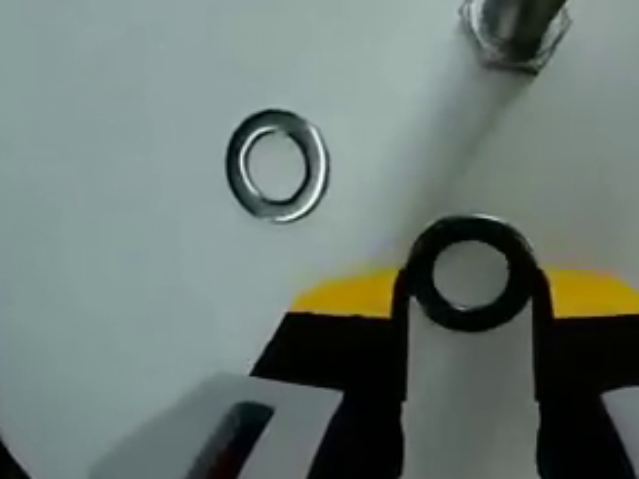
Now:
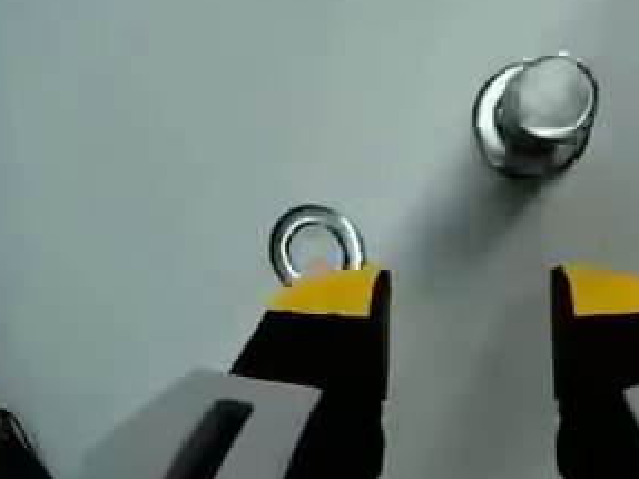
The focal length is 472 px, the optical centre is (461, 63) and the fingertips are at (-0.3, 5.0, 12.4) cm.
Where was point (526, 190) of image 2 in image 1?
[512, 91]
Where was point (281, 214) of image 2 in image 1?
[239, 124]
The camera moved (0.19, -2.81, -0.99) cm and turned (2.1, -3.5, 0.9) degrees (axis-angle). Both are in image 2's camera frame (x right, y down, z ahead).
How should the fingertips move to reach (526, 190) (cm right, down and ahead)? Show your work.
In image 1: (512, 91)
Lens distortion: small
Corrected for the turn = (512, 91) rotated by (-2.1, 3.5, -0.9) degrees = (542, 108)
Disparity in y = 108 − 190 = -82 px
Pixels from centre = 108 − 63 = 45 px
Depth = (focal length × move down − pixels from centre × move ahead) ÷ disparity = (472 × (-2.81) − 45 × (-0.99)) ÷ (-82) = (-1326.32 − (-44.55)) ÷ (-82) = -1281.77 ÷ (-82) = 15.6 cm
Right of the camera = (x − centre x) × depth ÷ focal length = (526 − 461) × 15.6 ÷ 472 = 2.1 cm
Down from the camera = (y − centre y) × depth ÷ focal length = (190 − 63) × 15.6 ÷ 472 = 4.2 cm
From the fingertips = (right, down, depth) − fingertips = (2.1, 4.2, 15.6) − (-0.3, 5.0, 12.4) = (2.4, -0.8, 3.2) cm
Is that point where the fingertips would close? no
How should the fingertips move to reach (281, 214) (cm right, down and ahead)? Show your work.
In image 1: (239, 124)
Lens distortion: too large to triangulate
Depth ≈ 15.5 cm
Right of the camera ≈ -6.5 cm
Down from the camera ≈ 5.4 cm
From the fingertips = (right, down, depth) − fingertips = (-6.5, 5.4, 15.5) − (-0.3, 5.0, 12.4) = (-6.2, 0.4, 3.1) cm
Is that point where the fingertips would close? no
